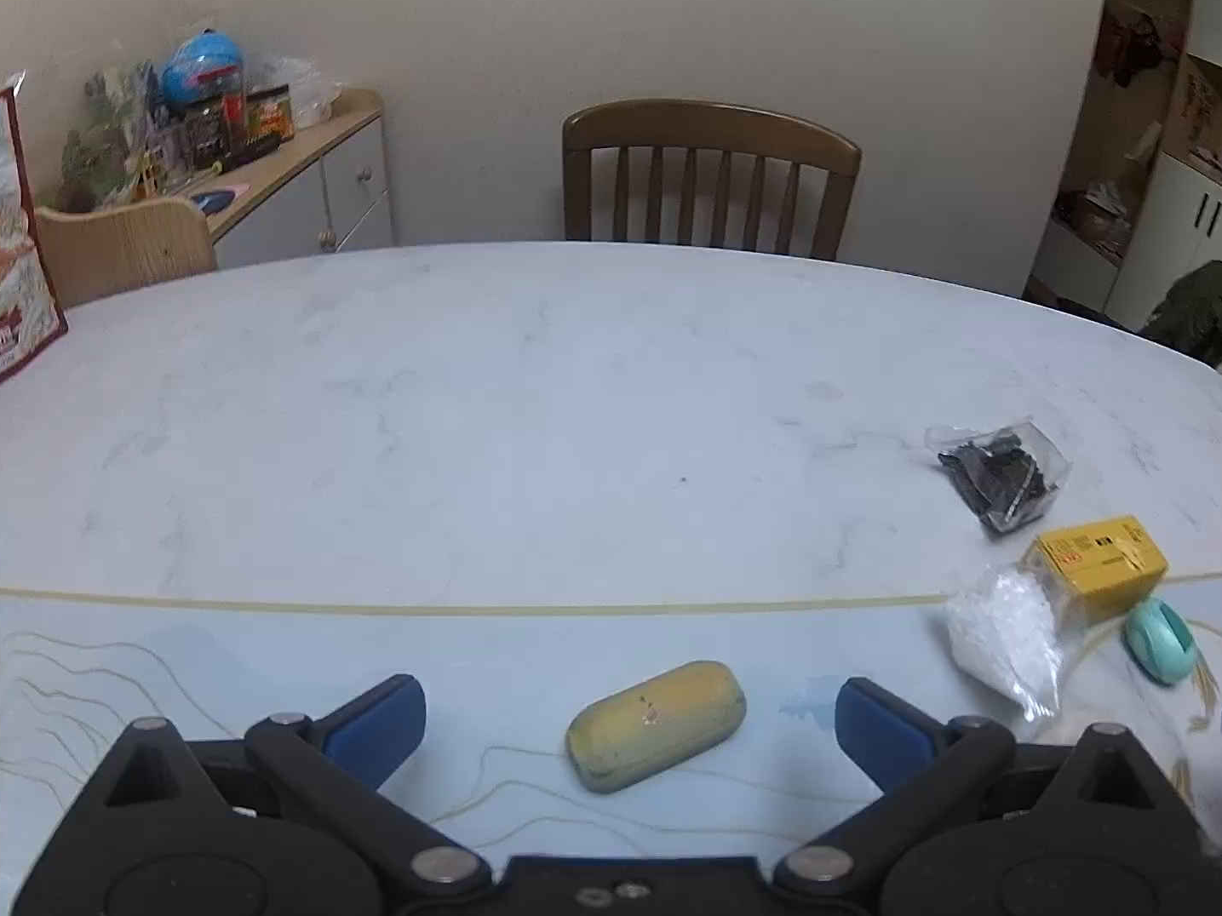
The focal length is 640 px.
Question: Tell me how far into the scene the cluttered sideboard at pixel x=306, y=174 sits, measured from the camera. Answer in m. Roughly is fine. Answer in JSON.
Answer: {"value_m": 0.56}

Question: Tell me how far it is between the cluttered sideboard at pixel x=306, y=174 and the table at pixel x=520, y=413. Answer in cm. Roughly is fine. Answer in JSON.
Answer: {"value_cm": 56}

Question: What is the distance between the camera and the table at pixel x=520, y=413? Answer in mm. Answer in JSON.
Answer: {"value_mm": 277}

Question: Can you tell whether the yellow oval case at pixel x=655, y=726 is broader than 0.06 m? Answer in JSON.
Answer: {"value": false}

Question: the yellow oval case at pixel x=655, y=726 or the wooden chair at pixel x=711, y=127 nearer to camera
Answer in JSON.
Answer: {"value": "yellow oval case"}

